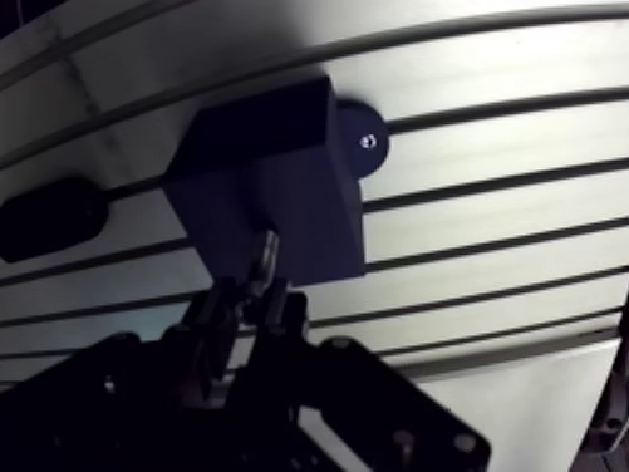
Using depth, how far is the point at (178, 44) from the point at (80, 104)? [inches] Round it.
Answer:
3 in
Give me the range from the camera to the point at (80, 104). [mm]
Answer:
249 mm
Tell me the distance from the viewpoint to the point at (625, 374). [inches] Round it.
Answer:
15 in
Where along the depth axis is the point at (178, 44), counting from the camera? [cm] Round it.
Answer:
23 cm
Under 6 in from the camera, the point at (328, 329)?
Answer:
nope
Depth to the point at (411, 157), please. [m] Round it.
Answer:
0.27 m
